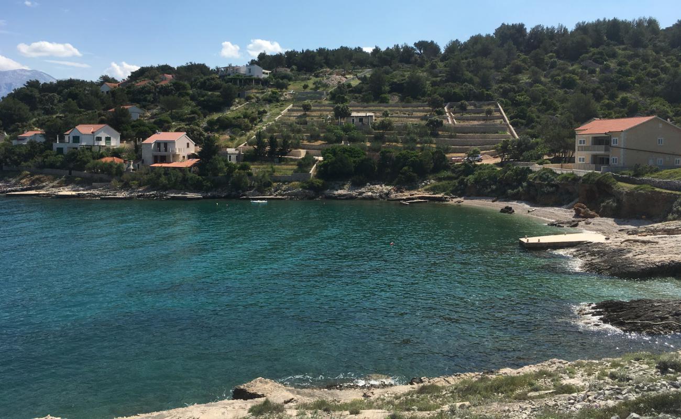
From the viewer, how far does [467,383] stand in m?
17.0

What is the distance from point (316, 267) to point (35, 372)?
1859cm

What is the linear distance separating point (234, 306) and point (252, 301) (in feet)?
3.78

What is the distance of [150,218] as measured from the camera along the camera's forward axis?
56406 mm

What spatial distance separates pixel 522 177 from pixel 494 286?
1418 inches

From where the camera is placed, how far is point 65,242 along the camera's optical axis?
4334 centimetres

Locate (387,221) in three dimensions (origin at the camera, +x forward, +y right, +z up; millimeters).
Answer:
(52656, 4985, -1309)

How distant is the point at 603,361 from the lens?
746 inches

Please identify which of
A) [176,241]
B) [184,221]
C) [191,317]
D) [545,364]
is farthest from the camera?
[184,221]

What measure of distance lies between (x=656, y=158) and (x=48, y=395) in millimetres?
58857

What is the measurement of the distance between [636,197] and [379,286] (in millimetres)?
28654

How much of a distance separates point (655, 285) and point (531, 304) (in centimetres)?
826

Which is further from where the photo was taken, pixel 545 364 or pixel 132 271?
pixel 132 271

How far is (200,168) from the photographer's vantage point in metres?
77.4

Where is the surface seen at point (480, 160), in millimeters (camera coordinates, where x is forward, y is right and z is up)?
(75688, 21414, 7565)

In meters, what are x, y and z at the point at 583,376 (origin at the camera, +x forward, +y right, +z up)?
(16.78, 8.23, -5.67)

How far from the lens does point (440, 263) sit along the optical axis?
35.8 metres

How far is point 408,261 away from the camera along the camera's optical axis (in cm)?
3662

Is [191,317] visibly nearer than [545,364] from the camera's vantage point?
No

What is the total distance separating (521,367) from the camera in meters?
19.7

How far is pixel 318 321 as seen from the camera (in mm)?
25016

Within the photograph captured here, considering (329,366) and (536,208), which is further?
(536,208)

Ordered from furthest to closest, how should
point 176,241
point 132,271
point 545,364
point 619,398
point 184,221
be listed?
1. point 184,221
2. point 176,241
3. point 132,271
4. point 545,364
5. point 619,398
